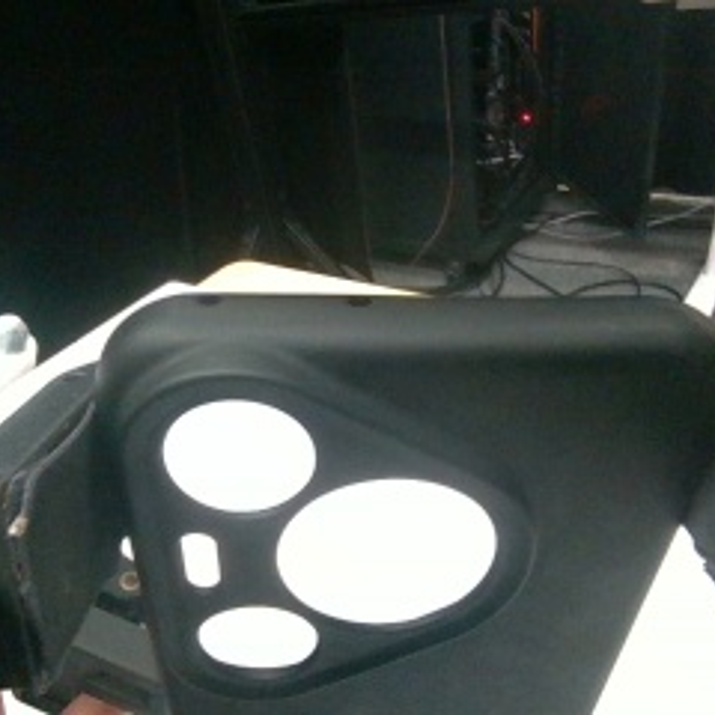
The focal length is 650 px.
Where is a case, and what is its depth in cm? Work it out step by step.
Position in the image: (421, 507)
Opposite edges: (123, 504), (686, 504)
Apparent size = 686 − 123 = 563 px
True size ≈ 7.3 cm
Depth = focal length × true size ÷ apparent size = 650 × 7.3 ÷ 563 = 8.4 cm
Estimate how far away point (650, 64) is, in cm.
146.2
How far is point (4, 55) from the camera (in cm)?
107.9
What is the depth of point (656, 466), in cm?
8.1
